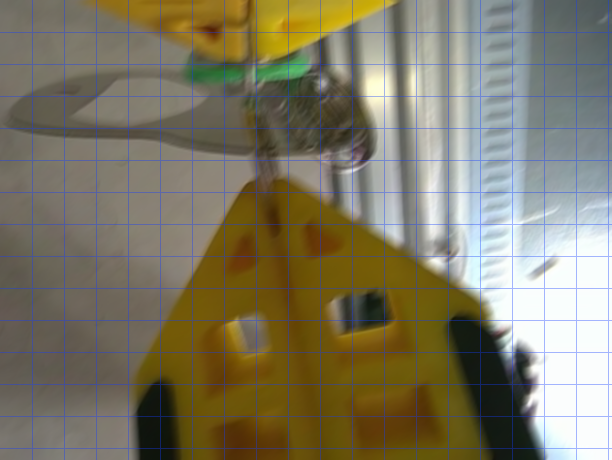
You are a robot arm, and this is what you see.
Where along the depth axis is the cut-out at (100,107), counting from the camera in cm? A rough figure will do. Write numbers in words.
Thirty-four centimetres
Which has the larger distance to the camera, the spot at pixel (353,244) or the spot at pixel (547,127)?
The spot at pixel (547,127)
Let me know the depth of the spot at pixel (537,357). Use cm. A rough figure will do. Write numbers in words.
Forty-seven centimetres
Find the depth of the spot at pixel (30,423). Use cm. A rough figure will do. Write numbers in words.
Forty-one centimetres
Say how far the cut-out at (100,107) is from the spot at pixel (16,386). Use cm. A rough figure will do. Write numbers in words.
Twenty-two centimetres
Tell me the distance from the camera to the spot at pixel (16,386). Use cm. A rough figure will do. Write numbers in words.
Forty centimetres
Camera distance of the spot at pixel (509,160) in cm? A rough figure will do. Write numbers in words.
Forty centimetres
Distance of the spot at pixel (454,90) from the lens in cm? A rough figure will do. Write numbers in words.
Thirty-eight centimetres
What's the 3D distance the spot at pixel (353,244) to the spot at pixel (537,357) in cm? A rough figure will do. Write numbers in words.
Forty-four centimetres
